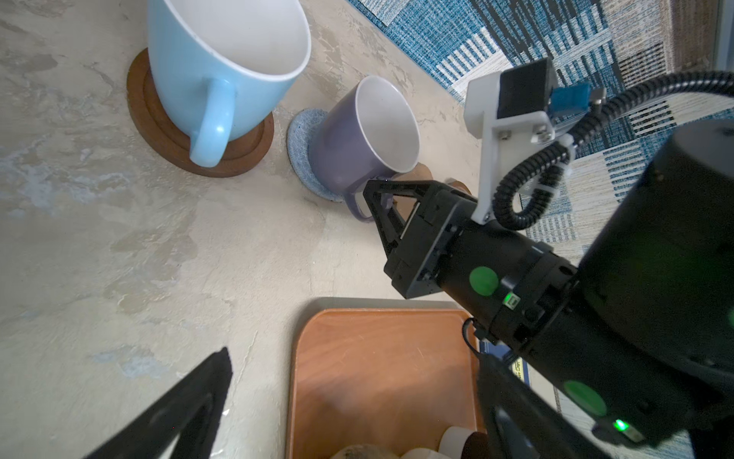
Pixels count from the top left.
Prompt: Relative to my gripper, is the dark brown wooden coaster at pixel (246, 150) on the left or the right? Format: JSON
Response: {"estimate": "left"}

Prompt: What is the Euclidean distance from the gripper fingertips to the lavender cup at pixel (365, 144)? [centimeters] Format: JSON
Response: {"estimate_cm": 15.8}

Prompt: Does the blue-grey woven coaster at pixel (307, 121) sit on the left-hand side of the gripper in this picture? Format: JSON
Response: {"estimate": true}

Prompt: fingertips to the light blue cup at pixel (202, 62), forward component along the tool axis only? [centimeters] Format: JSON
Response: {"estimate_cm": 8.3}

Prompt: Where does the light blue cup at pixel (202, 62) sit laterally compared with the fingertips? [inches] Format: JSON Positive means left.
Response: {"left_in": 2.8}

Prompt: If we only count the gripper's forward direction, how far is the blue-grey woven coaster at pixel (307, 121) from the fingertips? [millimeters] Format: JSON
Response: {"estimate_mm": 239}

